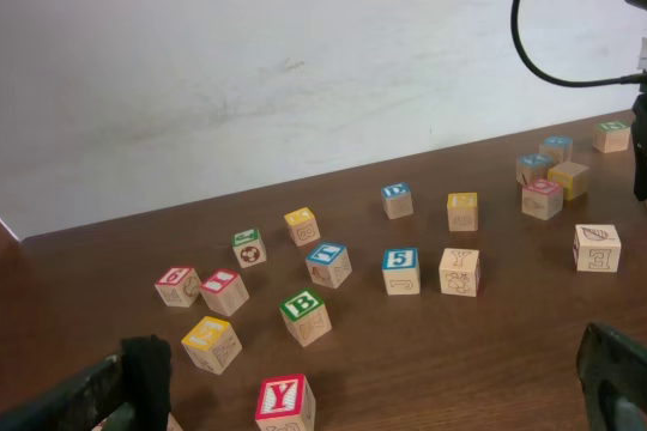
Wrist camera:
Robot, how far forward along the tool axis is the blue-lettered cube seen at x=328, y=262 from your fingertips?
9.4 inches
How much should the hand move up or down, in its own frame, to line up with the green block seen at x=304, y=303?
down by 5.3 inches
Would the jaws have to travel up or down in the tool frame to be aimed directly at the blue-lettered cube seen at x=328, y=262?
down
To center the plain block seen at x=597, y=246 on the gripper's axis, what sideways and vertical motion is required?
right by 7.6 inches, down by 3.5 inches
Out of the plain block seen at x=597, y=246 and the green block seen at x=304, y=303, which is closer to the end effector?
the green block
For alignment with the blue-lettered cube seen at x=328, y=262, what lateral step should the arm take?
left by 1.2 inches
